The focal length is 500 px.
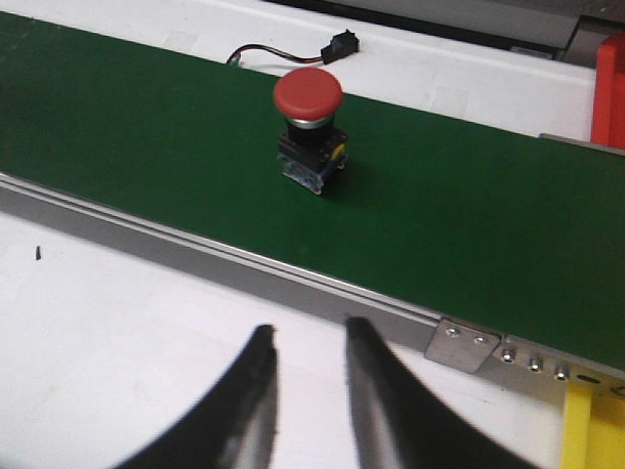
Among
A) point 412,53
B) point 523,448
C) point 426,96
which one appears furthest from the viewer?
point 412,53

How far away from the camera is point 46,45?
41.2cm

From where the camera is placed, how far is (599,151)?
0.34 metres

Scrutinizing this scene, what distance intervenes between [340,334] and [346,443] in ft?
0.23

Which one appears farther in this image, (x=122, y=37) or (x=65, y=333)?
(x=122, y=37)

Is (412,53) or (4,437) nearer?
(4,437)

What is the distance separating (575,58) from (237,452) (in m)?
0.53

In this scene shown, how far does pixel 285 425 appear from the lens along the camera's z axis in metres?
0.33

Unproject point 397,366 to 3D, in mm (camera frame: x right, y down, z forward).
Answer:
(15, 23, 91)

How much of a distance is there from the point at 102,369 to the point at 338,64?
0.34 meters

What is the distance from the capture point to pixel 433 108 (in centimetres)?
45.4

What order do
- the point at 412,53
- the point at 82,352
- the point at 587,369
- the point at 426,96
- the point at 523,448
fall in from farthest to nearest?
the point at 412,53 > the point at 426,96 > the point at 82,352 > the point at 523,448 > the point at 587,369

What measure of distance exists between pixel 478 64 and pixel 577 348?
1.004ft

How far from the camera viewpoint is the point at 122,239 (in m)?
0.40

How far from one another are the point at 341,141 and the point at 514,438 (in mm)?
210

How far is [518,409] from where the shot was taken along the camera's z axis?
1.066 ft

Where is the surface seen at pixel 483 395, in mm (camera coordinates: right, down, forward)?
(109, 103, 330)

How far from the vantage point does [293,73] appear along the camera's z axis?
272 mm

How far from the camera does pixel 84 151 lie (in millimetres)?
353

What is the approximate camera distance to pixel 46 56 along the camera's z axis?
0.40m

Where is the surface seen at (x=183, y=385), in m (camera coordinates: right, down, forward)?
(-0.085, 0.100, 0.338)

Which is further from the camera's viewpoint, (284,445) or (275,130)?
(275,130)
